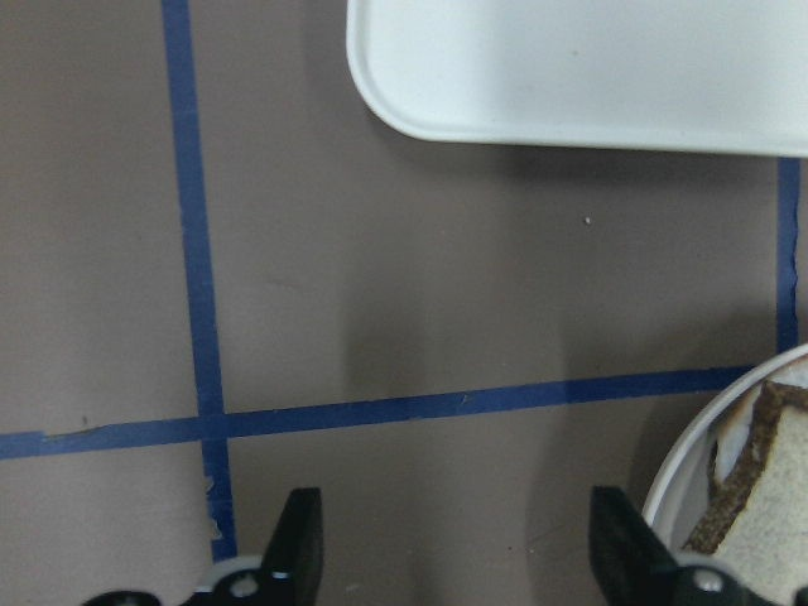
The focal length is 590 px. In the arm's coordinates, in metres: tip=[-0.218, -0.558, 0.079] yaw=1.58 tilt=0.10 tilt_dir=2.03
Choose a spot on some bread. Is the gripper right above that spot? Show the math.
Bread: at (753, 527)
Going straight down, the gripper lands at: (421, 433)
Offset right in the image ≈ 0.117 m
Offset up in the image ≈ -0.029 m
Image right, in the arm's axes = (cos(yaw), sin(yaw)) = (cos(1.58), sin(1.58)) = (-0.009, 1.000)
Image up, in the arm's axes = (-sin(yaw), cos(yaw)) = (-1.000, -0.009)
Move = offset right · image right + offset up · image up = 0.117 · (-0.009, 1.000) + (-0.029) · (-1.000, -0.009) = (0.028, 0.117) m
New position = tip + move = (-0.218, -0.558) + (0.028, 0.117) = (-0.190, -0.441) m
Length of the move = √(0.028² + 0.117²) = 0.120 m
Lined up (within 0.02 m)? 0.120 ≥ 0.02, so no
